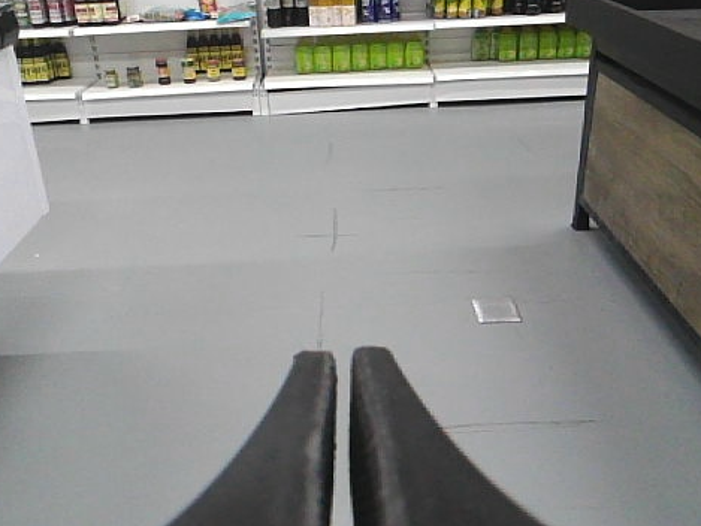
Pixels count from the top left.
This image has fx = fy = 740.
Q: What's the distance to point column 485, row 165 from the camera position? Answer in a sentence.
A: The range from the camera to point column 485, row 165 is 307.6 centimeters.
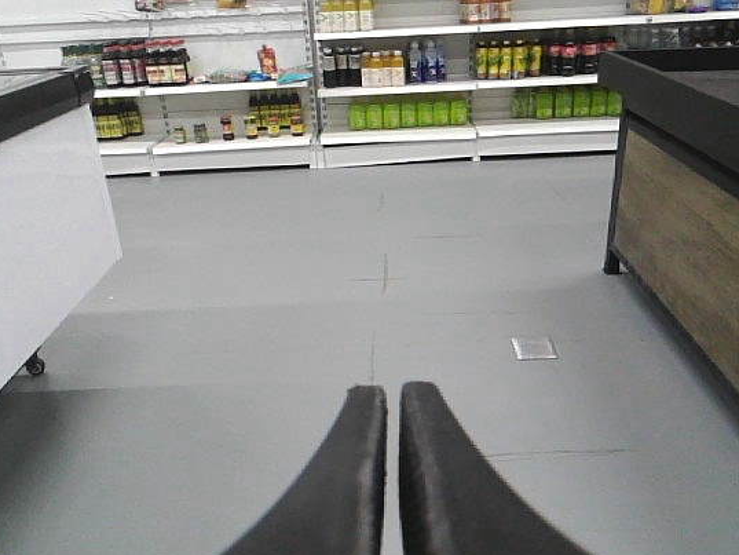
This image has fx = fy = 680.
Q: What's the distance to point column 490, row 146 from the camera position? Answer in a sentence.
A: The range from the camera to point column 490, row 146 is 389.8 centimeters.
